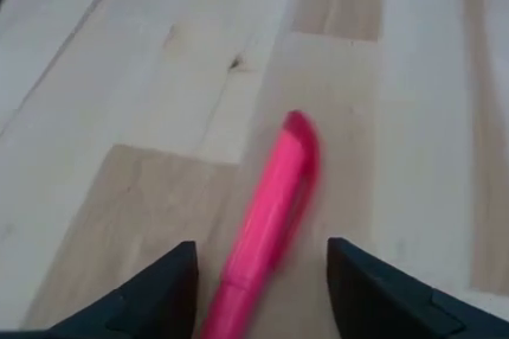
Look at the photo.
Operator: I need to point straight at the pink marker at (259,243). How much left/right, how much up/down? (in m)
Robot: Left by 0.001 metres, up by 0.006 metres.
